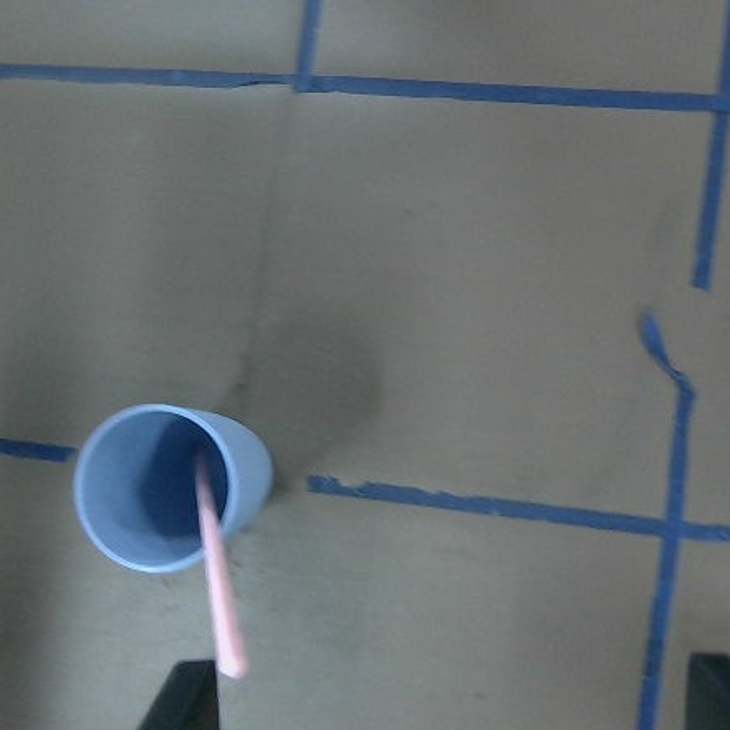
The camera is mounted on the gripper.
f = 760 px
**Question:** how far left-right is the cup seen at (134, 475) relative to the hand
(in millimeters) Roughly is fine. Format: JSON Count right as positive.
**Answer:** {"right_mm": -148}

**Question:** Distance of the cup seen at (134, 475) from the lens? (in millimeters) Roughly is fine. Format: JSON
**Answer:** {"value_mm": 405}

